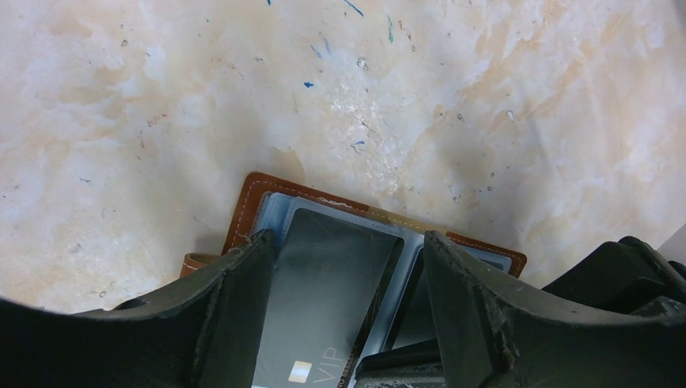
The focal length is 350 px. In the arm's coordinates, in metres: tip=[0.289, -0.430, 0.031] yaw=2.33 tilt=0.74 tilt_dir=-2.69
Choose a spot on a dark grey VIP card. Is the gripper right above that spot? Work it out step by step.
Dark grey VIP card: pixel (334, 255)
Where the gripper would land: (340, 230)
Offset right in the image ≈ -0.003 m
Offset up in the image ≈ -0.011 m
Image right, in the arm's axes = (cos(yaw), sin(yaw)) = (cos(2.33), sin(2.33)) = (-0.688, 0.725)
Image up, in the arm's axes = (-sin(yaw), cos(yaw)) = (-0.725, -0.688)
Move = offset right × image right + offset up × image up = -0.003 × (-0.688, 0.725) + (-0.011) × (-0.725, -0.688) = (0.010, 0.005) m
Target = tip + move = (0.289, -0.430) + (0.010, 0.005) = (0.299, -0.425) m
Distance to move = √(0.010² + 0.005²) = 0.011 m
Lined up (within 0.02 m)? 0.011 < 0.02, so yes
